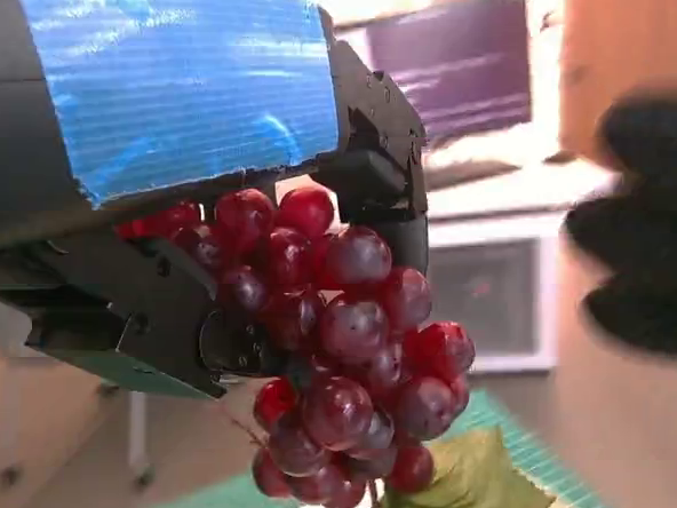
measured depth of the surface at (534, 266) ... 1.14 metres
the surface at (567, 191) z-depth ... 1.26 metres
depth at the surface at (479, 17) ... 1.23 metres
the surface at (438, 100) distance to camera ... 1.34 metres
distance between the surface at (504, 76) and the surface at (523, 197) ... 0.36 metres
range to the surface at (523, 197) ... 1.29 metres
